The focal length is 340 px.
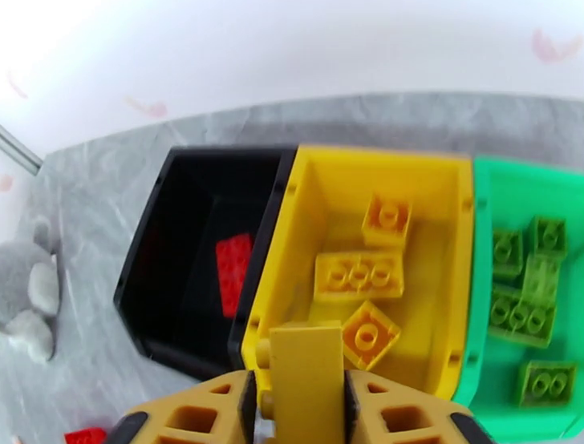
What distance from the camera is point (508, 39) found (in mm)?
229

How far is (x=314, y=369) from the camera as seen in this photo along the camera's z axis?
0.082 meters

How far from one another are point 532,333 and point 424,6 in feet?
0.896

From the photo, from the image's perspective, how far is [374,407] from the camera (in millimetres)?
68

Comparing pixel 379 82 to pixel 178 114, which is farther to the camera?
pixel 178 114

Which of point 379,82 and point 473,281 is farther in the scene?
point 379,82

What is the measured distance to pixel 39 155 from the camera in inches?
21.82

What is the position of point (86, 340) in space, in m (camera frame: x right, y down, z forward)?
(-0.241, 0.139, 0.321)

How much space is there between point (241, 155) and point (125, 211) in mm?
216

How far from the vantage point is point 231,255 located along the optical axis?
0.280m

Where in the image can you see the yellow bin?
[383,167]

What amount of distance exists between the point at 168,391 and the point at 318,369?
9.94 inches

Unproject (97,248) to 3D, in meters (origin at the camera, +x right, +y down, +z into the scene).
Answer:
(-0.244, 0.034, 0.372)

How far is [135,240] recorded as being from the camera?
248mm

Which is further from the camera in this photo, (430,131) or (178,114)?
(178,114)

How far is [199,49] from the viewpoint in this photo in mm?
313

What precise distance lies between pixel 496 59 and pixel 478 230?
8.13 inches

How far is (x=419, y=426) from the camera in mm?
68

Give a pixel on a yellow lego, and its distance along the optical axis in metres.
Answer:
(306, 363), 0.082 metres
